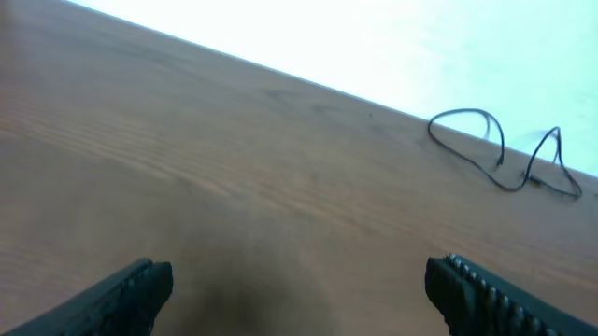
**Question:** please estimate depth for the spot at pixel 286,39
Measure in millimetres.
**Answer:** Roughly 561 millimetres

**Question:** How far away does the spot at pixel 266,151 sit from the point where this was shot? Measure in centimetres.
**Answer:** Roughly 40.9 centimetres

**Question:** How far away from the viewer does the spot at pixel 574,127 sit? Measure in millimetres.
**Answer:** Roughly 626 millimetres

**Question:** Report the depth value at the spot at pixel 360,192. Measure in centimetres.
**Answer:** Roughly 40.8 centimetres

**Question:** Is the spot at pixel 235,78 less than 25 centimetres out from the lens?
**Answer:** Nope

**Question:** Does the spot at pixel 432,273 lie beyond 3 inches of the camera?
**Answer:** Yep

